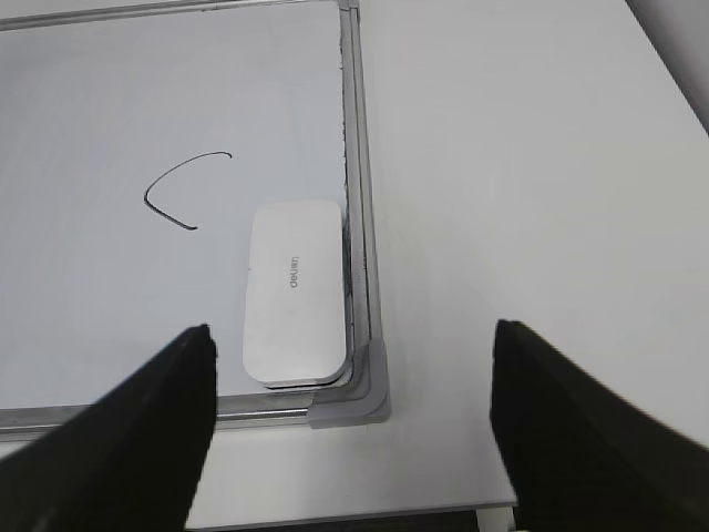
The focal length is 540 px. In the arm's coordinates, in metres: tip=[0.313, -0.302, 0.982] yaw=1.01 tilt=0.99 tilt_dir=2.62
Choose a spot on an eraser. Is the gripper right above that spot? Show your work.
Eraser: at (294, 289)
Going straight down, the gripper lands at: (368, 497)
Offset right in the image ≈ -0.042 m
Offset up in the image ≈ 0.113 m
Image right, in the arm's axes = (cos(yaw), sin(yaw)) = (cos(1.01), sin(1.01)) = (0.532, 0.847)
Image up, in the arm's axes = (-sin(yaw), cos(yaw)) = (-0.847, 0.532)
Move = offset right × image right + offset up × image up = -0.042 × (0.532, 0.847) + 0.113 × (-0.847, 0.532) = (-0.118, 0.025) m
Target = tip + move = (0.313, -0.302) + (-0.118, 0.025) = (0.195, -0.277) m
Length of the move = √((-0.118)² + 0.025²) = 0.121 m
Lined up (within 0.02 m)? 0.121 ≥ 0.02, so no
